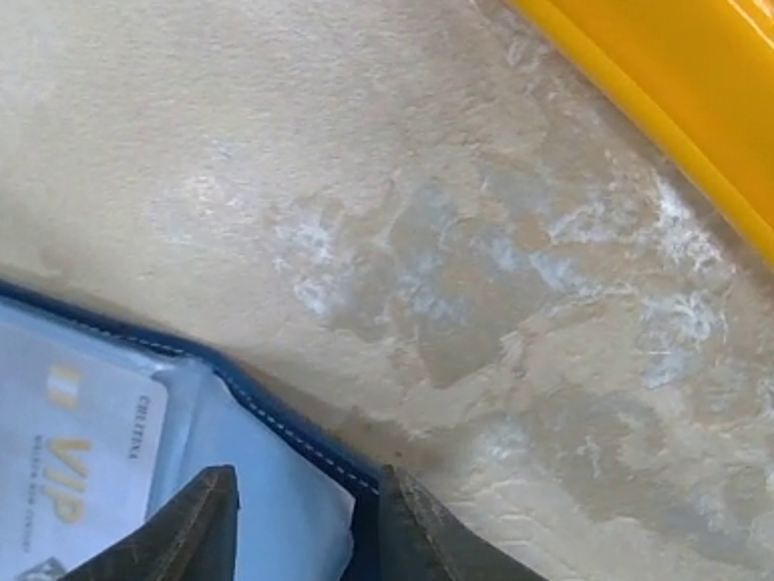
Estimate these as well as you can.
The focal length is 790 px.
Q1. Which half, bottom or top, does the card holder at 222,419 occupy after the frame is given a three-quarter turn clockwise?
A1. bottom

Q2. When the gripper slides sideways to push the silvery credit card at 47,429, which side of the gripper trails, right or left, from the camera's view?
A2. right

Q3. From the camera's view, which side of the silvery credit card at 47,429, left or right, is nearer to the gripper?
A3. right

